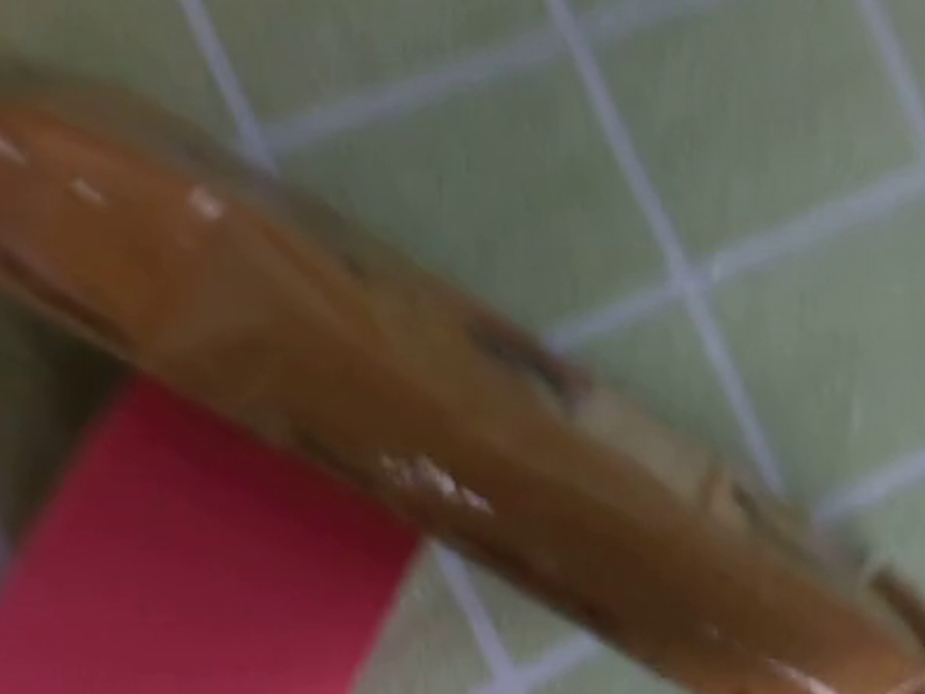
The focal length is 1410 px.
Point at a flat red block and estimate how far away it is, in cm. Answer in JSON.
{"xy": [190, 597], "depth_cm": 13.8}
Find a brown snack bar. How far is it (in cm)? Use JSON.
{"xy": [447, 445], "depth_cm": 13.6}
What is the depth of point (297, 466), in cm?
14.3
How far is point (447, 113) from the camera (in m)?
0.194
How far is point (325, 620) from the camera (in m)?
0.142
